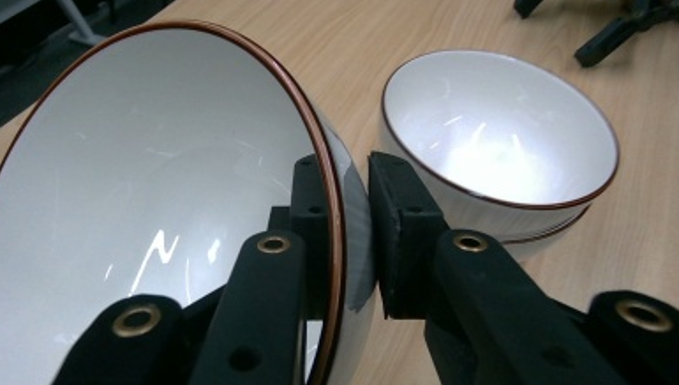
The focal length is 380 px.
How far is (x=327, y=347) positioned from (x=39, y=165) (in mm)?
160

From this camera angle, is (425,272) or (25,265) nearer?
(425,272)

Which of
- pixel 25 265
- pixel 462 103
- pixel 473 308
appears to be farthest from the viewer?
pixel 462 103

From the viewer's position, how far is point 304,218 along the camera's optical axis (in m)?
0.083

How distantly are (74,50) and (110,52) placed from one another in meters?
2.317

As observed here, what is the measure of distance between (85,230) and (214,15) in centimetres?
40.8

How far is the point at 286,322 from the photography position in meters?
0.057

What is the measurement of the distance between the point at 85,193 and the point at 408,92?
0.550 feet

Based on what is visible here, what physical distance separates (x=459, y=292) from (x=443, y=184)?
104mm

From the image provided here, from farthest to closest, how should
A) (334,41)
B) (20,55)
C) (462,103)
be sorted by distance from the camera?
(20,55)
(334,41)
(462,103)

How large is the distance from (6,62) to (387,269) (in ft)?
7.937

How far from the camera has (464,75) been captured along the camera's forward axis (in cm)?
22.3

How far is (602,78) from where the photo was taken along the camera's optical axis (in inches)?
13.26

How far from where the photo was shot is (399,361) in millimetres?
213

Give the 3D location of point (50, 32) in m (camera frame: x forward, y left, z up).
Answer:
(1.880, 1.458, 0.805)

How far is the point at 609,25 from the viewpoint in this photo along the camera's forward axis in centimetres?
32.3

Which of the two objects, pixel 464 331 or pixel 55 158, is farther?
pixel 55 158

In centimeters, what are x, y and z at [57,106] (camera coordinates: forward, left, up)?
(15.7, 11.9, 3.6)

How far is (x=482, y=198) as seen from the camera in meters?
0.162

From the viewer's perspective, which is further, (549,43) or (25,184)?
(549,43)

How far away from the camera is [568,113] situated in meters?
0.208

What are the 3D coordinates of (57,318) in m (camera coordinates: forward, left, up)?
(0.161, 0.123, -0.055)

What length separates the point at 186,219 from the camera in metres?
0.181
